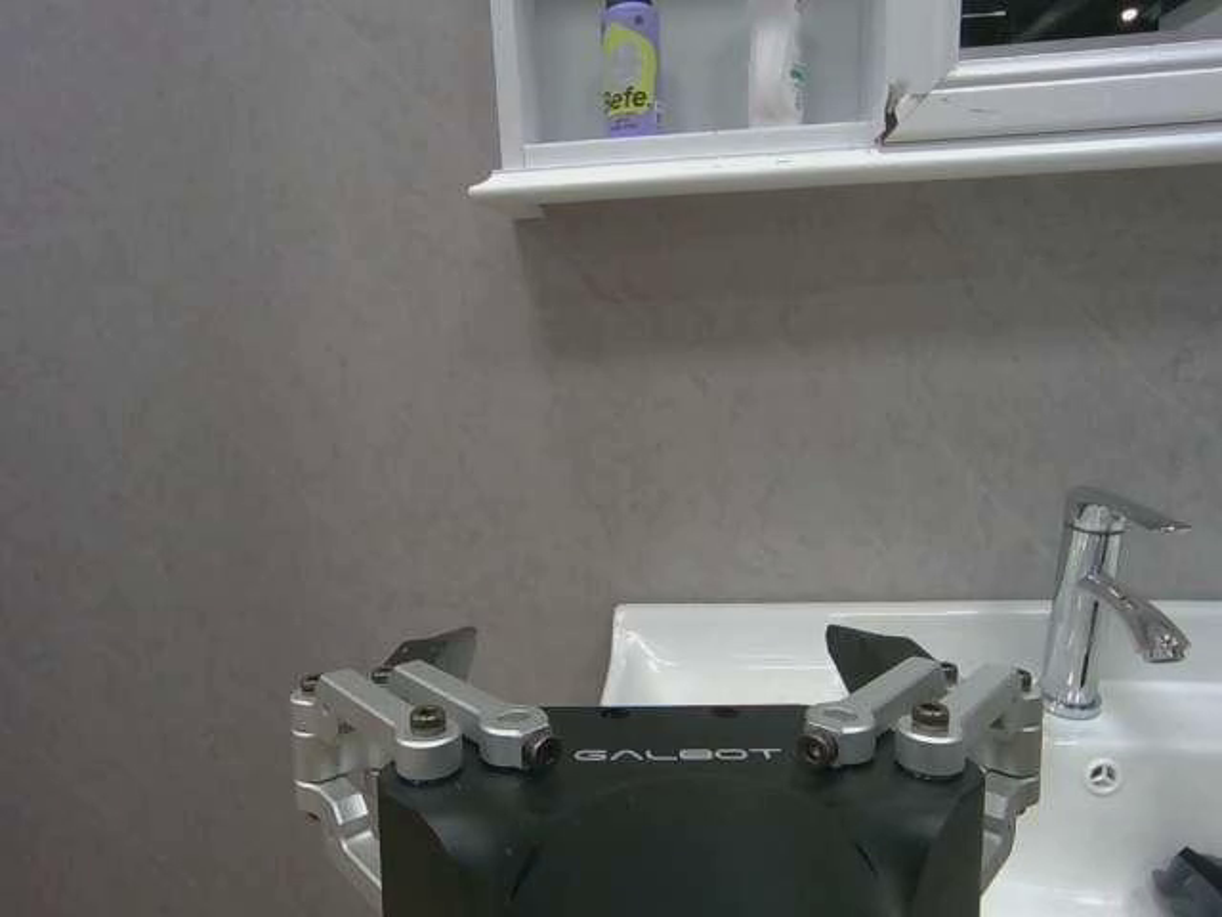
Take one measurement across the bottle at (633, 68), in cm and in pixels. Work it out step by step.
Actual span ≈ 4.1 cm
Endpoints: (604, 68), (659, 68)
Span in pixels = 659 − 604 = 55 px
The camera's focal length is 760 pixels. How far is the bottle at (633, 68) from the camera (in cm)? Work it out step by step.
Distance = focal length × actual span / span in pixels = 760 × 4.1 / 55 = 56.7 cm
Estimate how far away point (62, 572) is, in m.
0.800
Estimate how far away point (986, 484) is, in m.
0.674
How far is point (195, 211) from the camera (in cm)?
69.8
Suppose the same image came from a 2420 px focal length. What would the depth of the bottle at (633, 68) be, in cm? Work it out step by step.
Distance = focal length × actual span / span in pixels = 2420 × 4.1 / 55 = 180.4 cm
